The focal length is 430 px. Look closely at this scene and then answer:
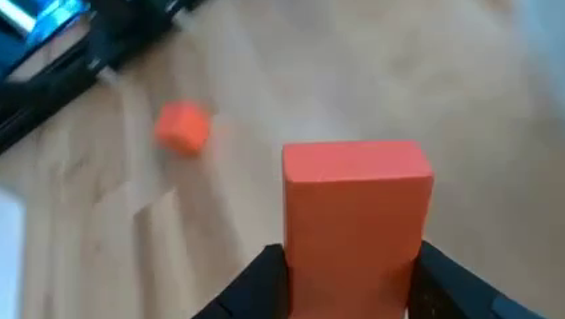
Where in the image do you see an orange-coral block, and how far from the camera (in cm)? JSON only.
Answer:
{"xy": [352, 247], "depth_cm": 9.4}

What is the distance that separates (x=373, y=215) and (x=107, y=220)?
0.339 meters

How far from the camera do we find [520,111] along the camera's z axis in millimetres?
246

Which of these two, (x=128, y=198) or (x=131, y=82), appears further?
(x=131, y=82)

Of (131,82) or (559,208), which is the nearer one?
(559,208)

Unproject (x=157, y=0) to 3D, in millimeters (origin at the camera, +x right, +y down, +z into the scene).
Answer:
(-133, -169, 481)

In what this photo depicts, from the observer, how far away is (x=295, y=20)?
0.393 meters

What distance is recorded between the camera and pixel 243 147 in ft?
1.123

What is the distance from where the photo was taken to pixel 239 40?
42.0 cm

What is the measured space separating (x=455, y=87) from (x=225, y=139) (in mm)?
178

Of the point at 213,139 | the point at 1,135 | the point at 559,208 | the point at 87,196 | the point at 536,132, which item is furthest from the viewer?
the point at 1,135

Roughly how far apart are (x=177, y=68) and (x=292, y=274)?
386 mm

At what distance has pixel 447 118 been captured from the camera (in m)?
0.267

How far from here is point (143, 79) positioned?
474 millimetres

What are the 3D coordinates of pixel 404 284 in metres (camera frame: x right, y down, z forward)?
(0.027, 0.028, 0.094)

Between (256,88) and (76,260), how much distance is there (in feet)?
0.698

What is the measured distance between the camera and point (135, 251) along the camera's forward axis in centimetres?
34.3

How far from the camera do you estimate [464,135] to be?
0.838ft
